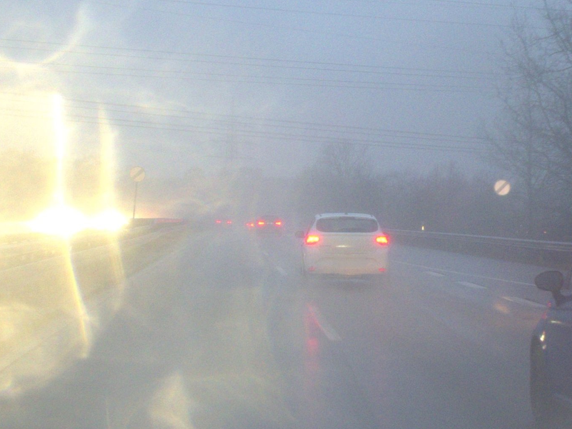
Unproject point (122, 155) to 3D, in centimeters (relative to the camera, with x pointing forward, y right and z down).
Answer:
(5337, -600, -215)

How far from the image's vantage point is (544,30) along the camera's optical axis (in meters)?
53.7

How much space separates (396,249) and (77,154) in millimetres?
27591

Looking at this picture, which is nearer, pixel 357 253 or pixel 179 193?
pixel 357 253

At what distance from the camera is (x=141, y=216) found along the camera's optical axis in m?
53.3

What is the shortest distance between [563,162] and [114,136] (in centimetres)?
1665

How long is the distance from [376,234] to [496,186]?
27719 mm

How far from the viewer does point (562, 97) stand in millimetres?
53787

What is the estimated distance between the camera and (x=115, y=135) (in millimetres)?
53240

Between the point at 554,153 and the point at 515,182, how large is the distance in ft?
5.80

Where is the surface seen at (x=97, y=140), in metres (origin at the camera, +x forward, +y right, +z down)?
(53.29, -6.95, -2.72)

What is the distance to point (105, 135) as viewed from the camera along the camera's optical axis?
53.3 metres

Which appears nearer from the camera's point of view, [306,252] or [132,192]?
[306,252]

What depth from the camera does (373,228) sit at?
27.3m

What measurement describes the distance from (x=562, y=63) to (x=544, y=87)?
1.12 m

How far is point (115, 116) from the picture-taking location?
174 feet

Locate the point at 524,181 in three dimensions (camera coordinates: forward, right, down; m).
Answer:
(54.14, 8.90, -1.21)

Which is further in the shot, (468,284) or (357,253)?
(468,284)

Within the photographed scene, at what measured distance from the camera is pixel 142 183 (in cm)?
5338

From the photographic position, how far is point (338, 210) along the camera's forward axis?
89.7ft

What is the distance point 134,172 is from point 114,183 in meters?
0.82
